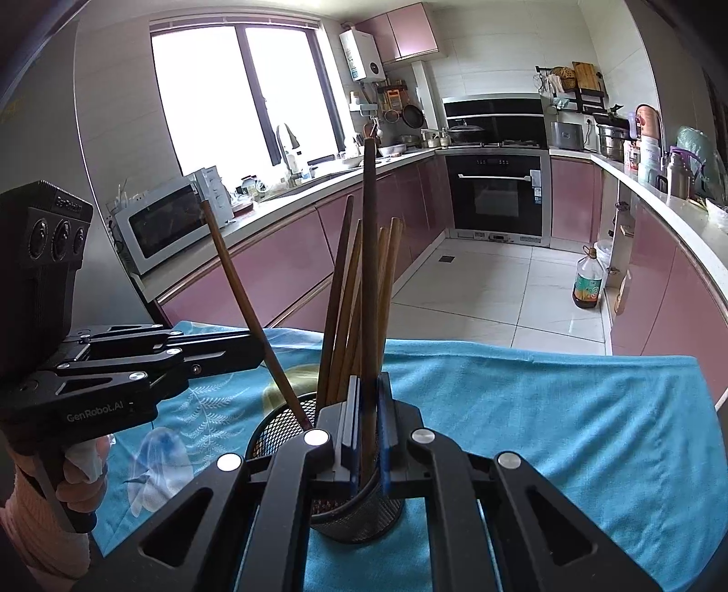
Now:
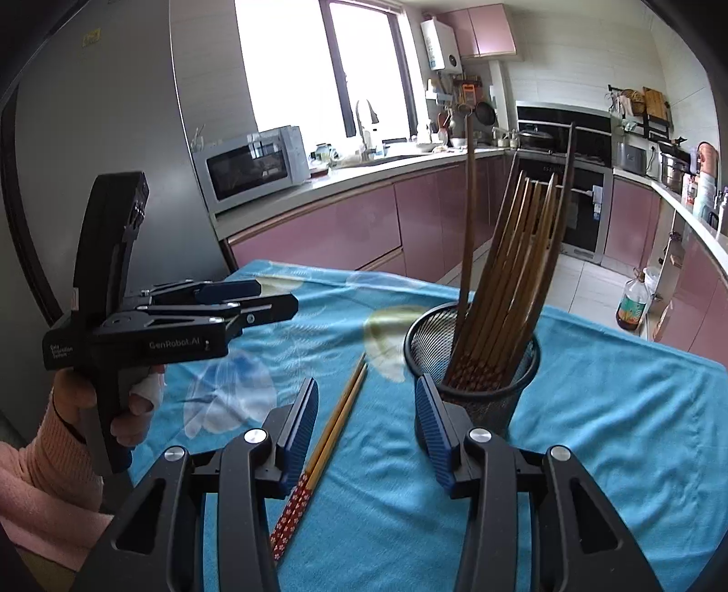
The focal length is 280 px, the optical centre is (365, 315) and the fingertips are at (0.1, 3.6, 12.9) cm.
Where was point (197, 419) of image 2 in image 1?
[138, 499]
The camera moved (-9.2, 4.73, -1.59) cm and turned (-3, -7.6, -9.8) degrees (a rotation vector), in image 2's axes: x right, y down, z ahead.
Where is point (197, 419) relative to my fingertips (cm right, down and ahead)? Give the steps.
In image 1: (138, 499)
Lens distortion: too large to triangulate
Depth ~ 26.4 cm
Right of the camera ~ -19.3 cm
Down from the camera ~ 12.0 cm
Offset = (right, down, depth) - fingertips = (-19.3, 12.0, 26.4) - (0.1, 3.6, 12.9) = (-19.4, 8.4, 13.5) cm
Is that point where the fingertips would close? no
